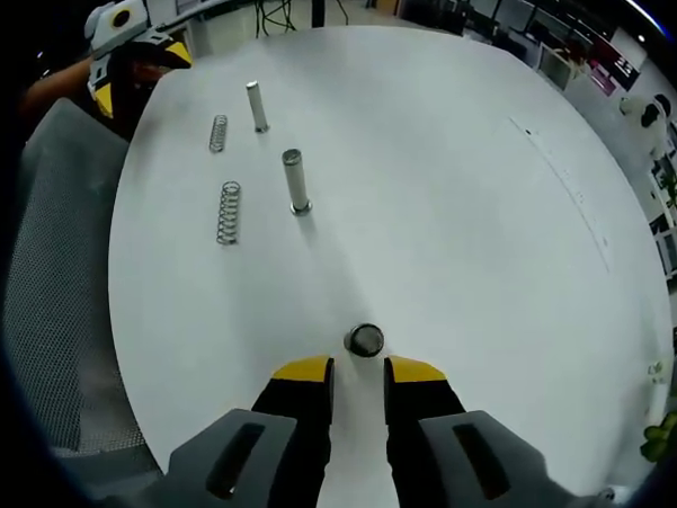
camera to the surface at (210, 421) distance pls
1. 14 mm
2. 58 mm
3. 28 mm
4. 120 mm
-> 4. 120 mm
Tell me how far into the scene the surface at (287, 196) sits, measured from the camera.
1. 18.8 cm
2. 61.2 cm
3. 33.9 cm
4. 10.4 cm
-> 1. 18.8 cm
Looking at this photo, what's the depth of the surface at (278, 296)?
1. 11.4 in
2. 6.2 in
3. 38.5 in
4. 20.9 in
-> 2. 6.2 in
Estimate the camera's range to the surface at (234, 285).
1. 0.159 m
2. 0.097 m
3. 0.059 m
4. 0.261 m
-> 1. 0.159 m
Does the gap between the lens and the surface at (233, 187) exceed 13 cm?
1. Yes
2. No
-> 1. Yes
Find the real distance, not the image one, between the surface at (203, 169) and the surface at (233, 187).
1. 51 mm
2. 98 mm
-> 1. 51 mm
